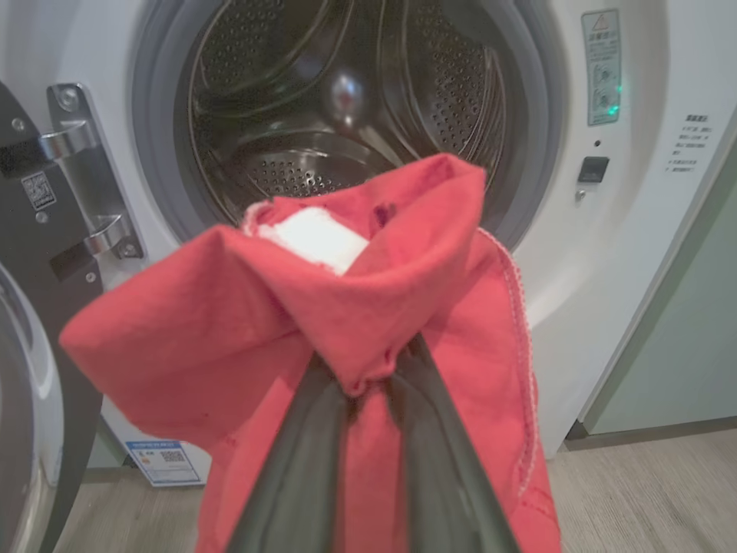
Point (329, 51) appears at a camera distance of 261 millimetres.
Along the depth axis, point (613, 458) lies beyond point (329, 165) by 288 millimetres.
Relative to the camera, point (585, 147) sits at a depth of 294 millimetres.
Point (373, 132) sits deeper in the scene than point (528, 36), by 56 millimetres.
